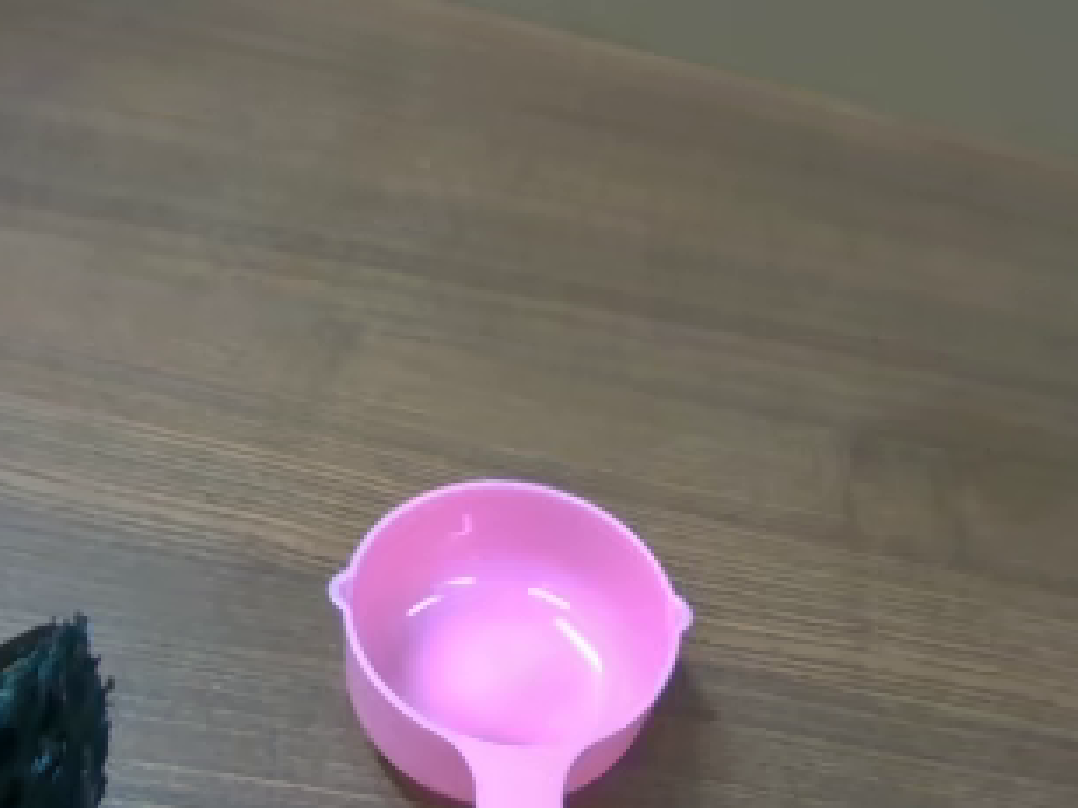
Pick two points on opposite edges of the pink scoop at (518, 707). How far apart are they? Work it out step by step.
Actual span ≈ 6.3 cm
Edge pixels: (347, 639), (620, 747)
Apparent span = √((620 - 347)² + (747 - 639)²) = 294 px
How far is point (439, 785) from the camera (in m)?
0.23
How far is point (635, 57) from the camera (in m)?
0.59
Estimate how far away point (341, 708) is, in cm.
25.5
